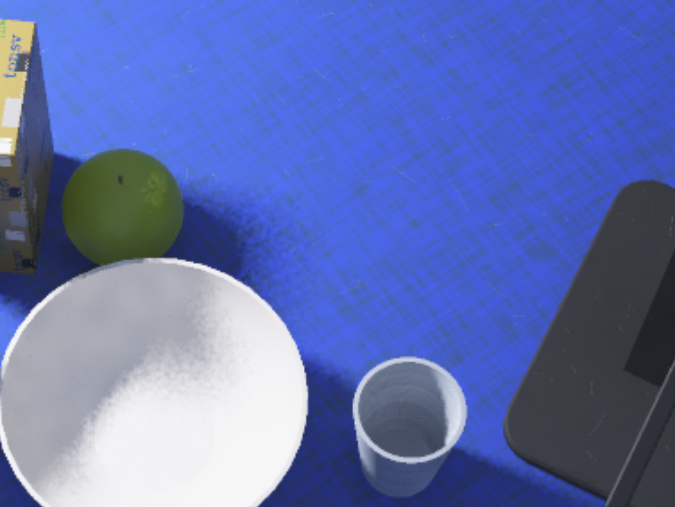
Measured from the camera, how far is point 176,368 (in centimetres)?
137.0

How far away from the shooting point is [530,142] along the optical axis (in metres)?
1.46

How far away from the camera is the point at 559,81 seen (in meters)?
1.48

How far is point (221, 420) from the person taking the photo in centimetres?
135.7

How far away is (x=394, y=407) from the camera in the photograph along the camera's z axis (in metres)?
1.34

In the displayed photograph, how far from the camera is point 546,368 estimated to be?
1378mm

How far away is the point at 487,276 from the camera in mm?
1416

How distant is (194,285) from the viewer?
1.35 m
